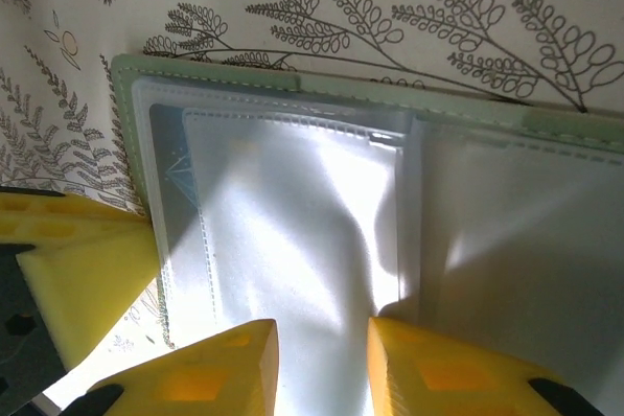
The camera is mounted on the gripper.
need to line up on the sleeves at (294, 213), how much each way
Shift it 0.7 centimetres to the left and 2.4 centimetres up.

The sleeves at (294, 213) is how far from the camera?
Estimated at 9.6 centimetres.

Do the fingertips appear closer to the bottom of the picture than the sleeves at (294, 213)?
Yes.

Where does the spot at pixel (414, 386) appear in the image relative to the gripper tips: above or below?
The spot at pixel (414, 386) appears below the gripper tips in the image.

